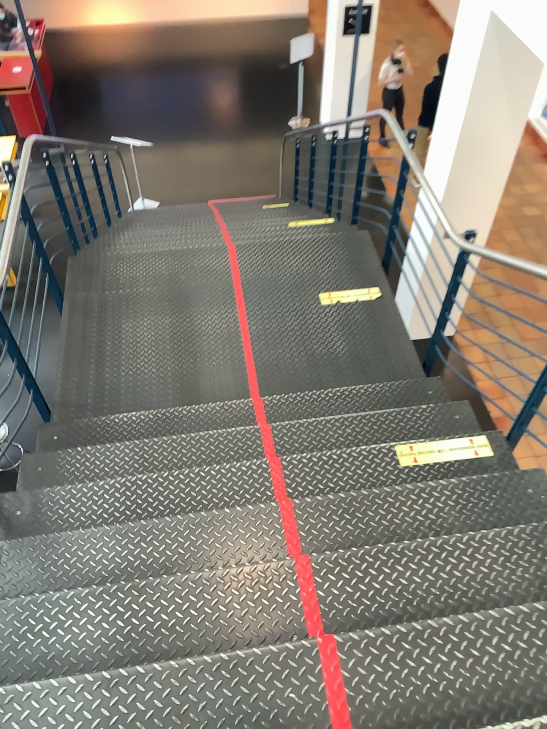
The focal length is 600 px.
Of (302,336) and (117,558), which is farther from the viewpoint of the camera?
(302,336)

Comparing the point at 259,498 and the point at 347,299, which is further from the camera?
the point at 347,299

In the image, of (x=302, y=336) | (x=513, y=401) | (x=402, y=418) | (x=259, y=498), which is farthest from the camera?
(x=302, y=336)

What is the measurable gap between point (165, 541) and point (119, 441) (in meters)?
0.85

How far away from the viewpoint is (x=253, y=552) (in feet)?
6.75

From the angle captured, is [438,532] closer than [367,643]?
No

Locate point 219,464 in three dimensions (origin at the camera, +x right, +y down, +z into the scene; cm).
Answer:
(-23, 47, 264)

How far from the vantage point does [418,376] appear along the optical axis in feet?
11.2

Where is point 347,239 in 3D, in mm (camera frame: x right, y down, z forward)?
(557, -871, 4453)

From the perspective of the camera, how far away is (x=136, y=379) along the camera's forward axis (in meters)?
3.51

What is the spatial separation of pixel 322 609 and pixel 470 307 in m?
1.81

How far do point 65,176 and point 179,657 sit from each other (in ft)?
13.2

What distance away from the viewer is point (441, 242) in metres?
3.27

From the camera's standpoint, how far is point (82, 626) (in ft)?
5.82

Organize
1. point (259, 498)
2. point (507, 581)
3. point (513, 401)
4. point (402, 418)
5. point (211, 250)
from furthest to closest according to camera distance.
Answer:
1. point (211, 250)
2. point (402, 418)
3. point (513, 401)
4. point (259, 498)
5. point (507, 581)

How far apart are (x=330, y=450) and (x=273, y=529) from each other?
0.61 metres

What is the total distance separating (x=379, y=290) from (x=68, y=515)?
245cm

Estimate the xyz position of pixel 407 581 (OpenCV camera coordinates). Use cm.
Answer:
(42, 70, 187)

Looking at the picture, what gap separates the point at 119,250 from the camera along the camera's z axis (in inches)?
177

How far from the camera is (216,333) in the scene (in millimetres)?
3748

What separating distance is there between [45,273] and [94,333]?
1.49 feet

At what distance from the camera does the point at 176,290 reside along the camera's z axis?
402 centimetres

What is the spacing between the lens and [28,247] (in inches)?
135
